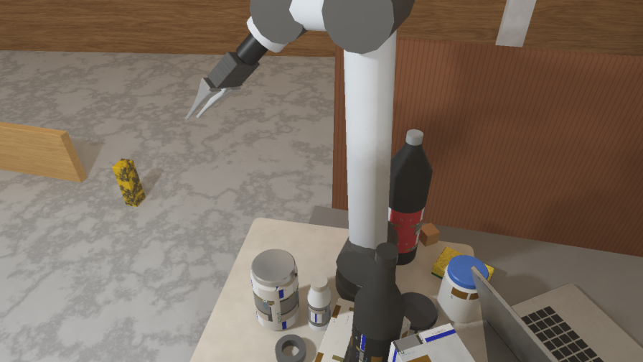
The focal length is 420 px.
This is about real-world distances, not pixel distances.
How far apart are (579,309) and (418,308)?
0.323 meters

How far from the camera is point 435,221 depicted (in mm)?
1377

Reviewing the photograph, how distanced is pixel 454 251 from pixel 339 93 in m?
0.531

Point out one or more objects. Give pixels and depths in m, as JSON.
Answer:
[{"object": "bottle", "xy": [409, 194], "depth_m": 0.798}, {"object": "block", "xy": [429, 235], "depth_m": 0.949}]

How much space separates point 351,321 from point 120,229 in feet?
5.022

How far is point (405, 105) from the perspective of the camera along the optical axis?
115.4cm

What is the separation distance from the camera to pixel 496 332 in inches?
31.19

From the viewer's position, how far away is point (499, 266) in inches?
36.34

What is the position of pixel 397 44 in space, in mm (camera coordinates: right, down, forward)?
(192, -344, 1058)

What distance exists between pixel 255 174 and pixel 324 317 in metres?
1.570

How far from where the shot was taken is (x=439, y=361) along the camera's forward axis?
571mm

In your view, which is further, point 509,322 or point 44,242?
point 44,242

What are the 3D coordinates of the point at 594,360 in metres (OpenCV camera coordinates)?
(0.480, 0.315, 0.739)

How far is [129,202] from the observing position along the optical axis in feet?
6.725

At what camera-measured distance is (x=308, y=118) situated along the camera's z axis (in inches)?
108.25

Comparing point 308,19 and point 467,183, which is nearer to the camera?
point 308,19

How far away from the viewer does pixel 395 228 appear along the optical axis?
859 millimetres

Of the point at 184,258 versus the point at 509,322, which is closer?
the point at 509,322
